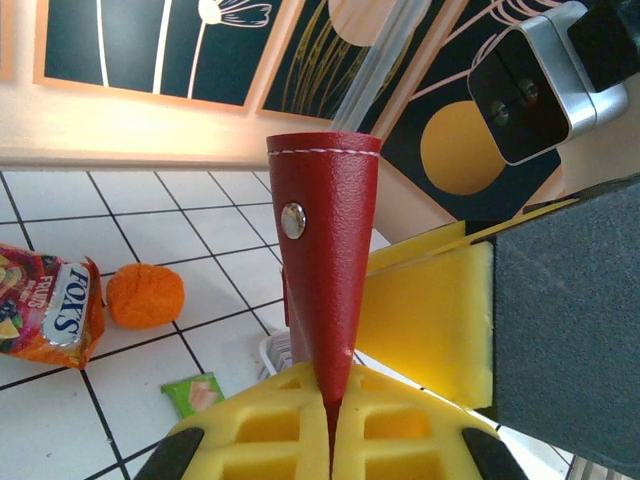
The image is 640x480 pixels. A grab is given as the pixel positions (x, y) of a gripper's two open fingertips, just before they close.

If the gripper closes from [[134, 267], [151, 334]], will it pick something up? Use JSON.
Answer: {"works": true}

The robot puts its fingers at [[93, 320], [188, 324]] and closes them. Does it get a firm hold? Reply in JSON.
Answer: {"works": false, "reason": "slips"}

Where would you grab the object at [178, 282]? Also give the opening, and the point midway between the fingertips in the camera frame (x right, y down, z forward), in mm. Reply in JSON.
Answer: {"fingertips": [[96, 306], [188, 303]], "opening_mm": 89, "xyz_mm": [-176, 64, 400]}

